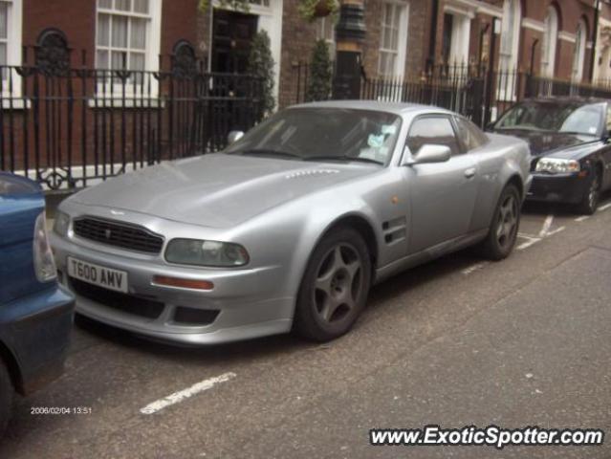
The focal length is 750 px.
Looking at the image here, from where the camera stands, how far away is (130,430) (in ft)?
11.7

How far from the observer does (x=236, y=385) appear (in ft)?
13.5

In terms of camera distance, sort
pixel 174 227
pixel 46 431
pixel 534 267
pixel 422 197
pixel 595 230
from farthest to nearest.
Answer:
1. pixel 595 230
2. pixel 534 267
3. pixel 422 197
4. pixel 174 227
5. pixel 46 431

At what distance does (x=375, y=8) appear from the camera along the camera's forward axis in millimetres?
16156

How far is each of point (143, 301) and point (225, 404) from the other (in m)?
0.89

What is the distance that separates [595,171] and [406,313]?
18.7 feet

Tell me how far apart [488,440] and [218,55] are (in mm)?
10116

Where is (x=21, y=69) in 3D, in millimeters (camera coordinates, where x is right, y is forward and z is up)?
(-2733, 7234, 1541)

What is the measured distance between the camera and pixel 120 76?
26.6ft

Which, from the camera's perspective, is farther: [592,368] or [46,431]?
[592,368]

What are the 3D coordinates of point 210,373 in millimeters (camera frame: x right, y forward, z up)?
(-539, 4281, -820)

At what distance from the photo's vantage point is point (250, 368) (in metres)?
4.38

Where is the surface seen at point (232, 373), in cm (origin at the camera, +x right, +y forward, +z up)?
(-41, 429, -82)

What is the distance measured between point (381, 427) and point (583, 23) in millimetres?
28457

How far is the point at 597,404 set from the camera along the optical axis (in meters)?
4.05

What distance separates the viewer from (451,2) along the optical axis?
62.4 feet

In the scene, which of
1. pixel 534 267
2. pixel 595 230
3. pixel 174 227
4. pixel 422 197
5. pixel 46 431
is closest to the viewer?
pixel 46 431

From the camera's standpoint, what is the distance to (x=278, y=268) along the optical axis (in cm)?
433

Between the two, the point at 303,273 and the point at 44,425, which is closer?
the point at 44,425

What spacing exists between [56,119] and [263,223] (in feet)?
19.1

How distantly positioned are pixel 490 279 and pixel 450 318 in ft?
4.19

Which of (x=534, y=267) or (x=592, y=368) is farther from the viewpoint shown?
(x=534, y=267)

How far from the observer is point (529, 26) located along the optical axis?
23.4 metres
